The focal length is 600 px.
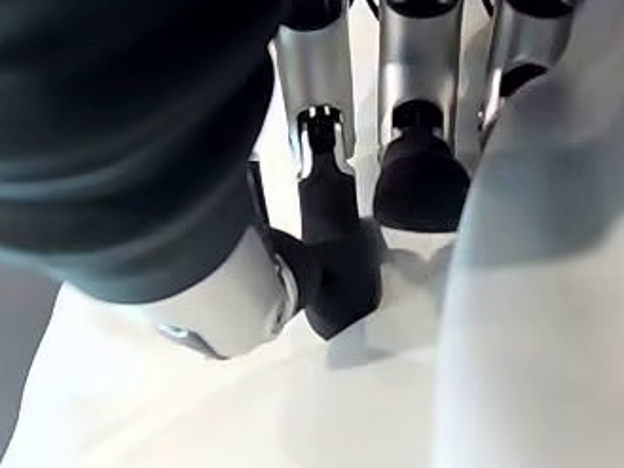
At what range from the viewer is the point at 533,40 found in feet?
0.447

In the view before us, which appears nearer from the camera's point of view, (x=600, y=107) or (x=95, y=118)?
(x=95, y=118)

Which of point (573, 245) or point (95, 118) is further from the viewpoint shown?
point (573, 245)

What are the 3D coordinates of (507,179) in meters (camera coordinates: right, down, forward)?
(0.046, -0.013, 0.138)

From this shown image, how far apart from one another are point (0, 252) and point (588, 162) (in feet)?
0.364

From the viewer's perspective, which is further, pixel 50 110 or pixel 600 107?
pixel 600 107

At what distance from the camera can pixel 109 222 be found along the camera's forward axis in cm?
8.4

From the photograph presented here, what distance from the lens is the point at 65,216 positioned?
0.270 ft

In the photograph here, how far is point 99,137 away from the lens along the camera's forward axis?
2.69 inches

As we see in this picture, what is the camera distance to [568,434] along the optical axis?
11.3 cm

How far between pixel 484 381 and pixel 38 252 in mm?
89

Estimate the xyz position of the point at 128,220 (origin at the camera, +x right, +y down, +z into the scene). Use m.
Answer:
(-0.026, -0.002, 0.085)

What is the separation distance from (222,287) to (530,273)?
66 millimetres

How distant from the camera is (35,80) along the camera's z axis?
0.202 ft

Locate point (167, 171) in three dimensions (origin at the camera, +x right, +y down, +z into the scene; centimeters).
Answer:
(-2.0, -0.9, 8.2)

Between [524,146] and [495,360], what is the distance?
0.164 feet

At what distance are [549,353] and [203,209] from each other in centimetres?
7.6

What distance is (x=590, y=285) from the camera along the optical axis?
0.397 feet

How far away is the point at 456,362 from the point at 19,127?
0.337 ft

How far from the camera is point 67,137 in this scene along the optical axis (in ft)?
0.221

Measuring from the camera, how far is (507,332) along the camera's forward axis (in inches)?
4.99
